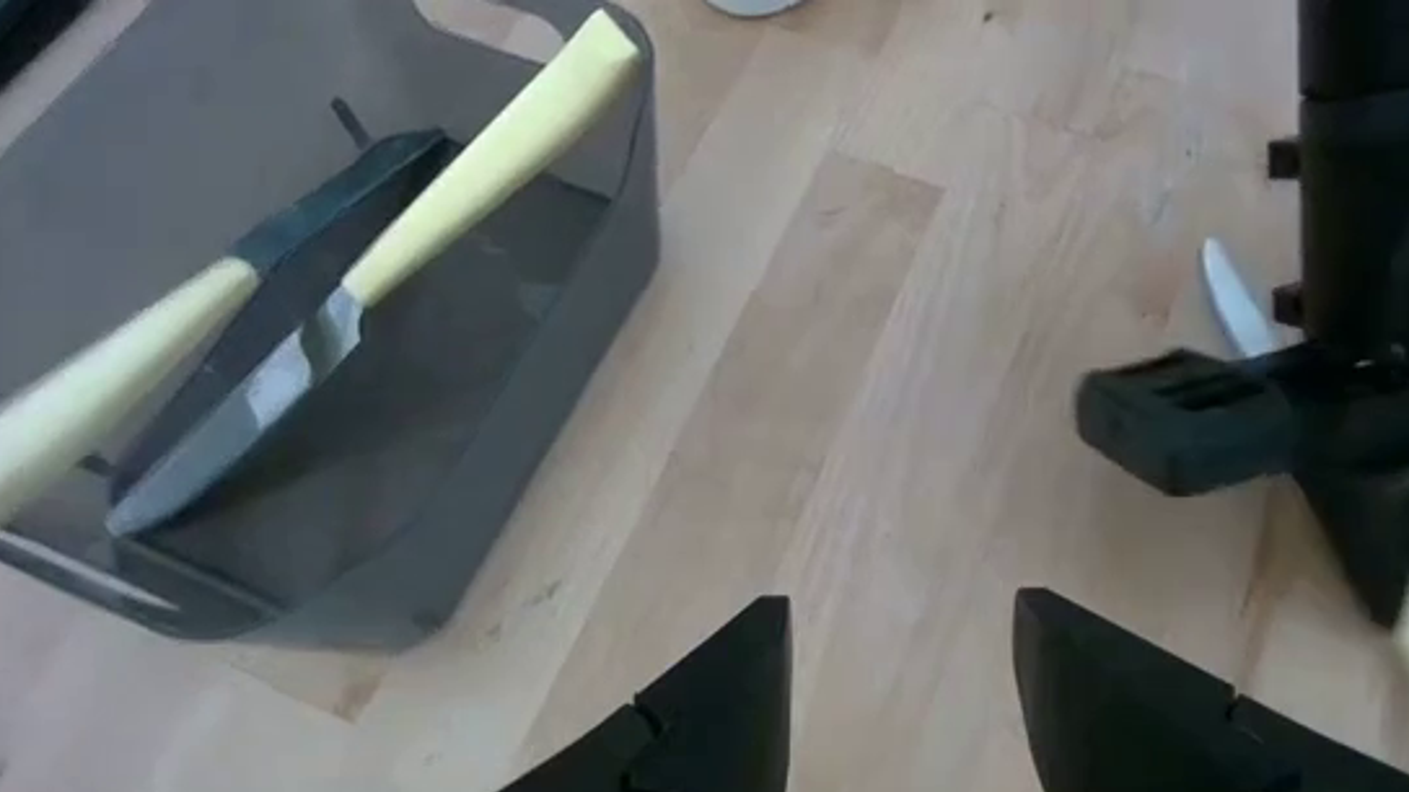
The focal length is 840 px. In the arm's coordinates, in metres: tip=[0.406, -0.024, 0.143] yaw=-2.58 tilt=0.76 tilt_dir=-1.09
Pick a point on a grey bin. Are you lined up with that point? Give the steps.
Grey bin: at (325, 555)
Where the gripper would land if lowered straight down: (818, 738)
Gap right in the image ≈ -0.152 m
Gap up in the image ≈ 0.053 m
Image right, in the arm's axes = (cos(yaw), sin(yaw)) = (cos(-2.58), sin(-2.58)) = (-0.846, -0.533)
Image up, in the arm's axes = (-sin(yaw), cos(yaw)) = (0.533, -0.846)
Move = gap right · image right + gap up · image up = -0.152 · (-0.846, -0.533) + 0.053 · (0.533, -0.846) = (0.157, 0.036) m
Target = tip + move = (0.406, -0.024) + (0.157, 0.036) = (0.563, 0.012) m
Distance to move = √(0.157² + 0.036²) = 0.161 m
Lined up (within 0.02 m)? 0.161 ≥ 0.02, so no
